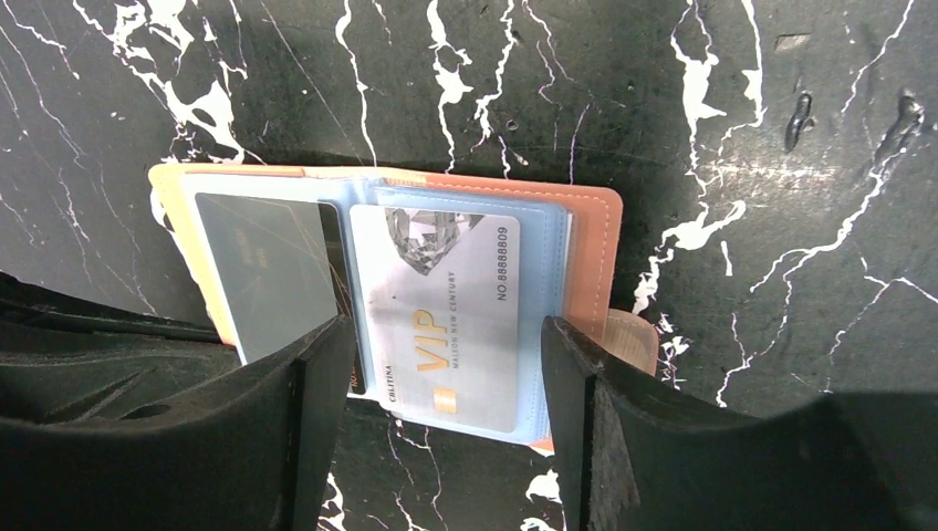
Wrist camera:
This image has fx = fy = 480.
Q: Taking horizontal pixel position as a number rising toward the right, does the pale grey VIP credit card located at (438, 259) score higher than the black VIP credit card located at (274, 237)?
A: yes
Q: From which side should air be blown at the black VIP credit card located at (274, 237) to move it toward the photo's middle, left or right?
A: left
